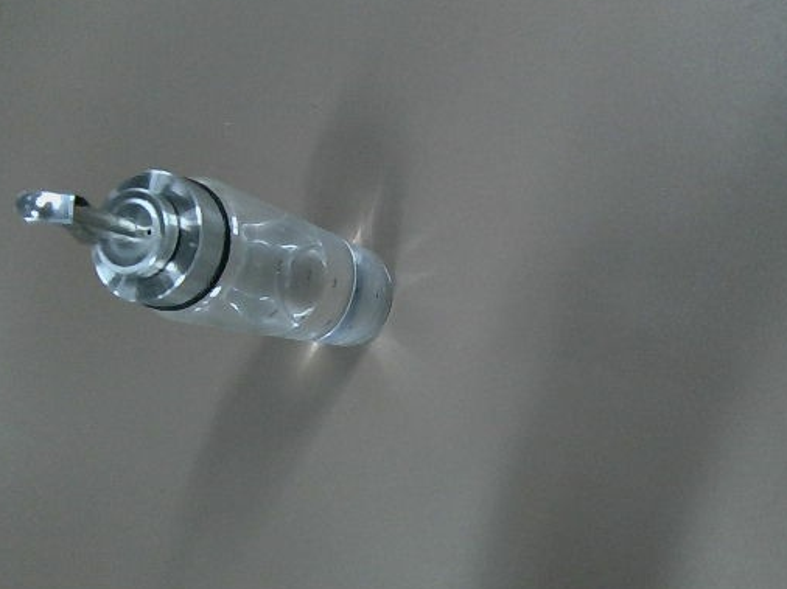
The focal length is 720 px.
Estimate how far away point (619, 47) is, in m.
0.387
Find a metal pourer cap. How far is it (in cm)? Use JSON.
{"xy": [159, 236], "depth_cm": 26.2}
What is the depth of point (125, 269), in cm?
26.7
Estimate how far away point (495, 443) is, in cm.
39.3
